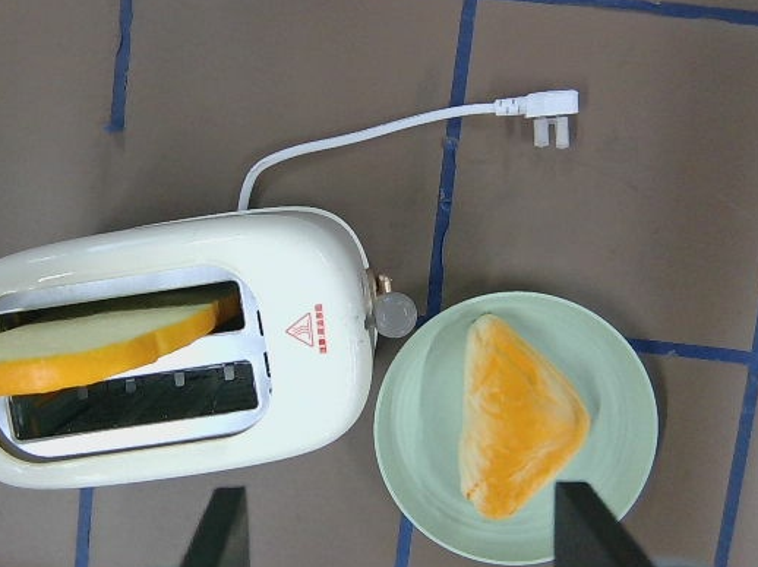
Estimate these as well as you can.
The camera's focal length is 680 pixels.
[INFO] the toaster at (265, 390) L/R of the gripper: left
[INFO] the toaster at (265, 390) approach depth from fingertips: 0.18 m
